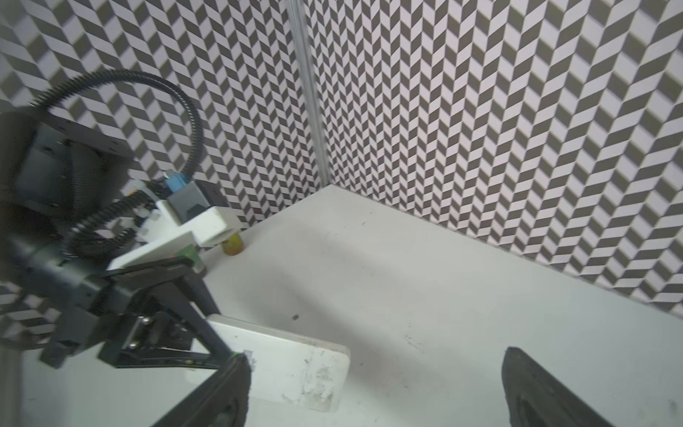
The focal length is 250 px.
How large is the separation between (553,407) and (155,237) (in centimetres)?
26.5

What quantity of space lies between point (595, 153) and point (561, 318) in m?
0.247

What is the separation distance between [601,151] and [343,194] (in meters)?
0.610

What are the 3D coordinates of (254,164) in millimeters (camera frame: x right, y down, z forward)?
(-241, -127, 736)

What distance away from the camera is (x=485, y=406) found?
27.5 cm

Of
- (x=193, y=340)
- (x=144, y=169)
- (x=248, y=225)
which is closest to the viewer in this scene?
(x=193, y=340)

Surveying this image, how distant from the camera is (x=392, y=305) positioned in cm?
42.1

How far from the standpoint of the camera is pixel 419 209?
623 mm

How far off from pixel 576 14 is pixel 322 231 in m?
0.573

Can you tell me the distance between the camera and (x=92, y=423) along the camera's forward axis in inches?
14.02

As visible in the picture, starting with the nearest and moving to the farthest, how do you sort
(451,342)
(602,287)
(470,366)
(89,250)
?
(89,250)
(470,366)
(451,342)
(602,287)

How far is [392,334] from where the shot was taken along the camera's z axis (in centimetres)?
37.6

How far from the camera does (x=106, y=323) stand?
19.4 cm

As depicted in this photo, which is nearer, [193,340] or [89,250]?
[89,250]

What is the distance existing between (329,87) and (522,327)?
67.2cm

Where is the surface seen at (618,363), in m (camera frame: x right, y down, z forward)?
(0.373, 0.190, 0.281)

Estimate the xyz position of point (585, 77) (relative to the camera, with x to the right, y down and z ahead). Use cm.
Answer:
(34.4, -18.2, 32.1)

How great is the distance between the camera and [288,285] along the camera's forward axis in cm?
50.1

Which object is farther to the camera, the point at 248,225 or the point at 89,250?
the point at 248,225

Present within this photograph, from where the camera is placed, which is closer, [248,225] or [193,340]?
[193,340]

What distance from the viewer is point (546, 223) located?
1.379 feet

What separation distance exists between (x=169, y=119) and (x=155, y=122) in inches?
1.07

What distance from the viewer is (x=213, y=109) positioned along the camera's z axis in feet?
2.073
